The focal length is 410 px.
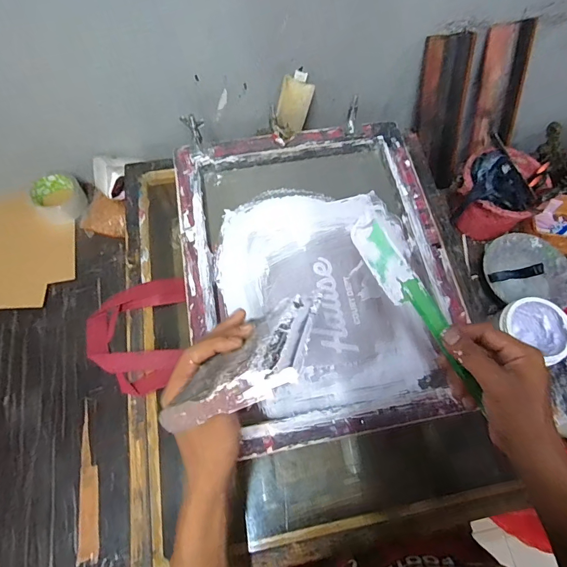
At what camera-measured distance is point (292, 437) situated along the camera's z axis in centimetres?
48.3

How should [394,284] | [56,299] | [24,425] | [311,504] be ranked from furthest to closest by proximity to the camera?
[56,299] > [24,425] > [311,504] > [394,284]

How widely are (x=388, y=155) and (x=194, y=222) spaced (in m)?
0.325

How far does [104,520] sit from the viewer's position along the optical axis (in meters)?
0.622

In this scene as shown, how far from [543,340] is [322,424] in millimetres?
417

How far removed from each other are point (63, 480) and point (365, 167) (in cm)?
69.2

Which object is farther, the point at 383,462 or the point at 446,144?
the point at 446,144

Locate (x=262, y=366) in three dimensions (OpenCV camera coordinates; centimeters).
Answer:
(-1.4, 5.9, 29.0)

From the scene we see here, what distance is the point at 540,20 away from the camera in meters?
0.691

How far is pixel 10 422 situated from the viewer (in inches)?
26.68

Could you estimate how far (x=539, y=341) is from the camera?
0.655 metres

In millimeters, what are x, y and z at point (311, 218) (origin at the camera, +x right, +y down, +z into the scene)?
(46, -102, 630)

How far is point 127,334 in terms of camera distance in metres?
0.568

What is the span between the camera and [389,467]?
0.599m

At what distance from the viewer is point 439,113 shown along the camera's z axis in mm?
730

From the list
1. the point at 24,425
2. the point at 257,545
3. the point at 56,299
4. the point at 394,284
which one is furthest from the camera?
the point at 56,299

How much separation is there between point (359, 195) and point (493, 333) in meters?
0.341

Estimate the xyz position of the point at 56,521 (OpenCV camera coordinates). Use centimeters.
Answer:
(-33.4, 35.3, 62.1)

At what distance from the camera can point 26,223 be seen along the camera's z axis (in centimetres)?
81.2

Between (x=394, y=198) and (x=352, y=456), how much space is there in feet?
1.309

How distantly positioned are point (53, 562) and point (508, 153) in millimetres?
981

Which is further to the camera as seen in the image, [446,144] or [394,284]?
[446,144]

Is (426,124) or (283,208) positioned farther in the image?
(426,124)
